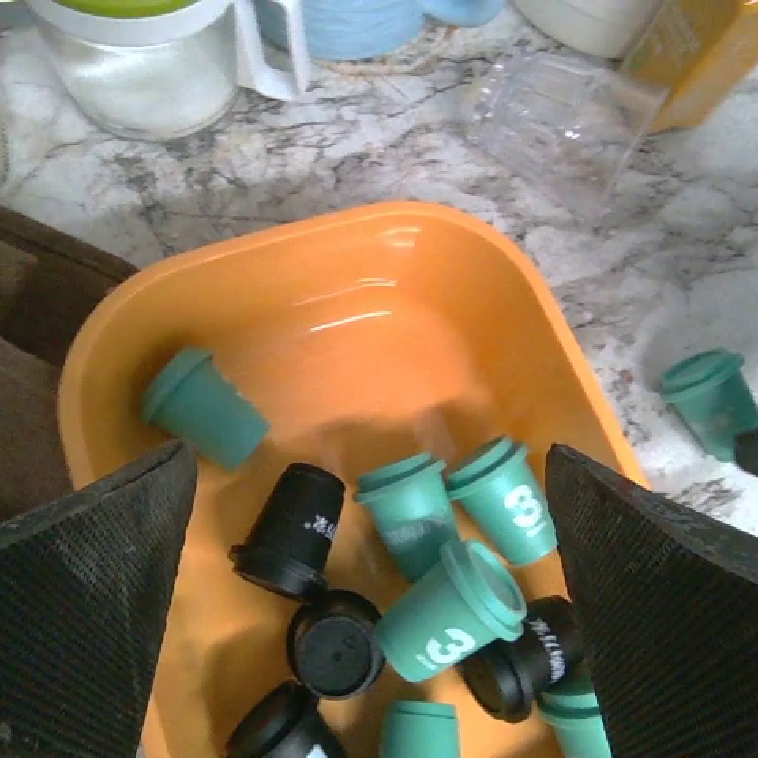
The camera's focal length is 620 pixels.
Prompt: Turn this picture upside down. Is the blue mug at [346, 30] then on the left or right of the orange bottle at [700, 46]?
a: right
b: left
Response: a

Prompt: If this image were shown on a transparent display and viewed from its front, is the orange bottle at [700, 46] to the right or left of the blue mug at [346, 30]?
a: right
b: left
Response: a

